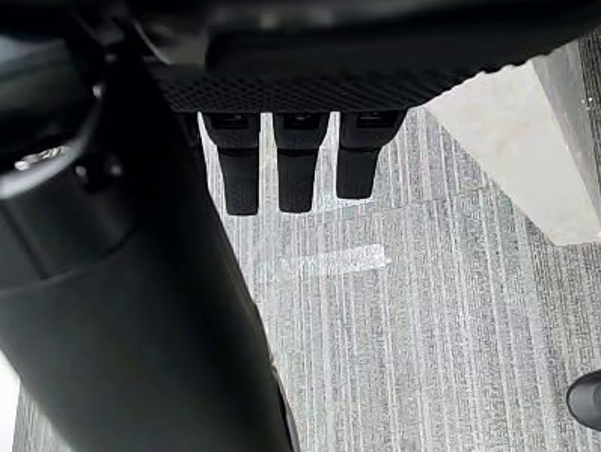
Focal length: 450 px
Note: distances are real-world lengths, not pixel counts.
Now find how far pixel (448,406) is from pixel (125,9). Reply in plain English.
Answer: Roughly 700 mm in a straight line.
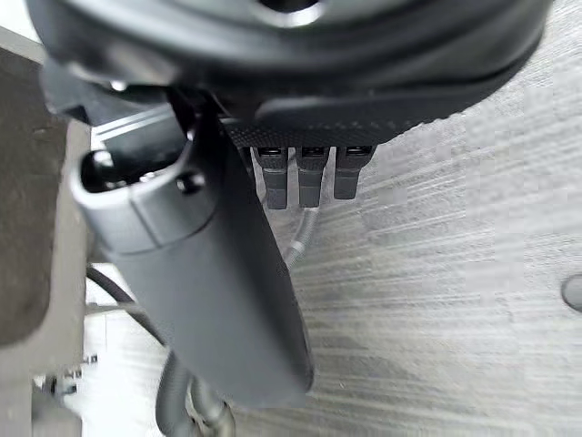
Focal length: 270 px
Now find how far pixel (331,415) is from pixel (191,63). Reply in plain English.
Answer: Roughly 808 mm in a straight line.
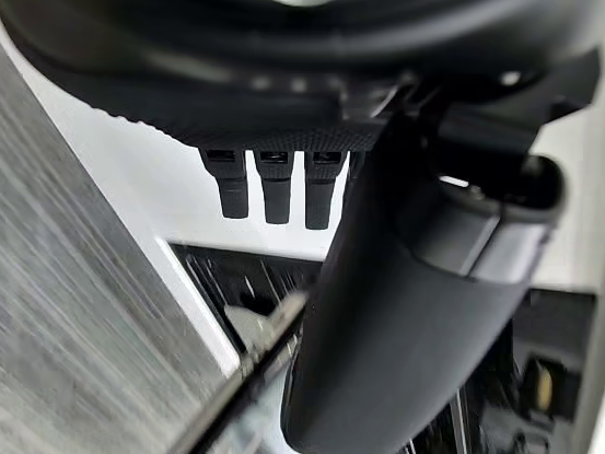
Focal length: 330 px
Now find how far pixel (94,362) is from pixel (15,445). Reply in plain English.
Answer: Roughly 168 mm in a straight line.
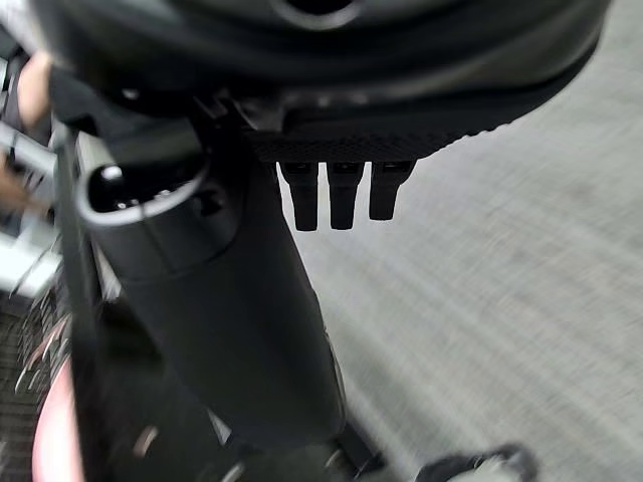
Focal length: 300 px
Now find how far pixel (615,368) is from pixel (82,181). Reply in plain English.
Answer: Roughly 643 mm in a straight line.
